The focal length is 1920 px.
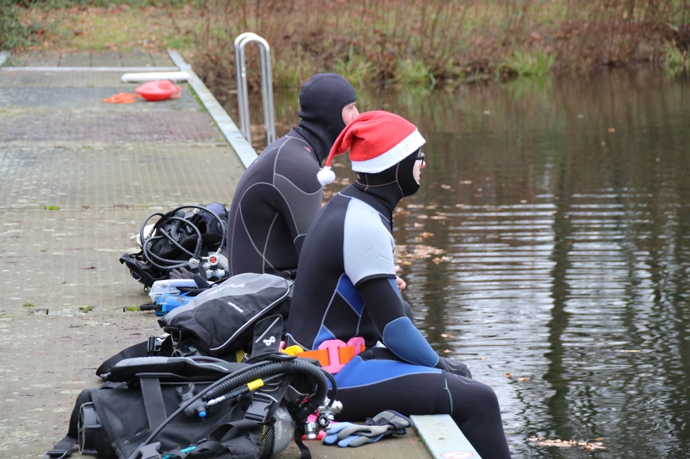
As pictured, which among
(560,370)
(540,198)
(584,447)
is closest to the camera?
(584,447)

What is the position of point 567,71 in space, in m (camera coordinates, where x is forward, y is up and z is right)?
(42.30, 3.49, 4.90)

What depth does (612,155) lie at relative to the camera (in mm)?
24423

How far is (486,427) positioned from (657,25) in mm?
37481

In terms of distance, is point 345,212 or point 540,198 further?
point 540,198

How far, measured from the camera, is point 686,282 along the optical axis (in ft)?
47.1

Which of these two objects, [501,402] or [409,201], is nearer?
[501,402]

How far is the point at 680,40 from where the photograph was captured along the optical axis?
44022 mm

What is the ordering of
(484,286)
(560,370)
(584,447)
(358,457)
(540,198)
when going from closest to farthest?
(358,457) < (584,447) < (560,370) < (484,286) < (540,198)

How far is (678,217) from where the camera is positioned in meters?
18.2

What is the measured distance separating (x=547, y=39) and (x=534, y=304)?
30.1 m

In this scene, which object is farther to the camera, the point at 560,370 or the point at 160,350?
the point at 560,370

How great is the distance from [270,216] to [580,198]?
10.9 m

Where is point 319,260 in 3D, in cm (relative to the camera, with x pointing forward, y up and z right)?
(741, -12, -10)

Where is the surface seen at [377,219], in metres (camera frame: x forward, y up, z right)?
(7.33, 0.04, 0.12)

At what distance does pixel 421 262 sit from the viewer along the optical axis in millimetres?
15683

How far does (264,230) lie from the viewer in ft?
30.5

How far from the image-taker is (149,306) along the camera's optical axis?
409 inches

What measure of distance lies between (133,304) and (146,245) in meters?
0.42

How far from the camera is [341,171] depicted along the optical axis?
2337 centimetres

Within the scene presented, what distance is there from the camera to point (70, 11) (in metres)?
48.6

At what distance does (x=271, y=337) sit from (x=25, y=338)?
2.34 metres

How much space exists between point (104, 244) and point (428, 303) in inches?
91.8
